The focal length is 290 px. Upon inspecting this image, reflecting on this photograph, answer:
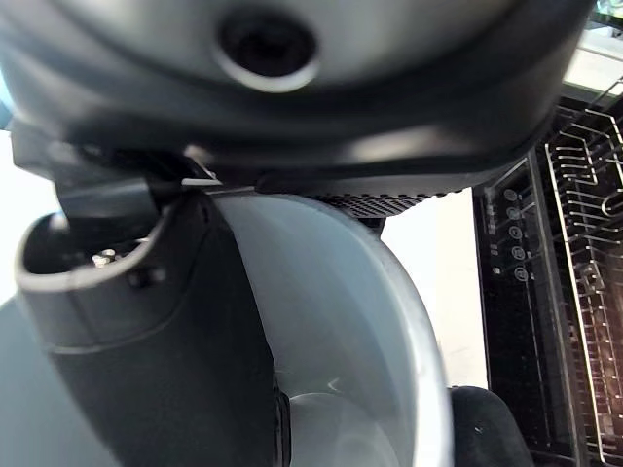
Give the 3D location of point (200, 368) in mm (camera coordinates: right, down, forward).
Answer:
(-22, 25, 59)

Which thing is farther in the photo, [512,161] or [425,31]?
[512,161]

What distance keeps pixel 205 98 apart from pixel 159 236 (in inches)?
0.92

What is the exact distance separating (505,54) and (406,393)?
2.28 inches

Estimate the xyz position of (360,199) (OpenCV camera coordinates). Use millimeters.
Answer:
(13, -12, 78)

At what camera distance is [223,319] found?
0.217ft

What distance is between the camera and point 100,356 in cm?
4.7

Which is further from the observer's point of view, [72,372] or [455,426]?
[455,426]

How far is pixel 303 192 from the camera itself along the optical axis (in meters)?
0.069

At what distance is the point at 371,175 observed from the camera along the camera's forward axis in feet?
0.206

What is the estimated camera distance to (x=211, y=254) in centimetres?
6.4

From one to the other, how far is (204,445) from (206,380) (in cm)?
1.4

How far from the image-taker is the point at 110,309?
4.5 cm

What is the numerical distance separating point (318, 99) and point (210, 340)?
0.166ft

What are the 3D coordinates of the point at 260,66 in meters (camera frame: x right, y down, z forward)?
(-0.007, -0.026, 0.043)

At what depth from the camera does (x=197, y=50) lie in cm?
4.0

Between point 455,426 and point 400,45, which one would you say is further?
point 455,426

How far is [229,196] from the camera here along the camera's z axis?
0.272 feet

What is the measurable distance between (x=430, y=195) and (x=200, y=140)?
50 mm

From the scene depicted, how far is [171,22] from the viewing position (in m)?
0.038

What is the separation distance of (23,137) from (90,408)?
4.7 centimetres
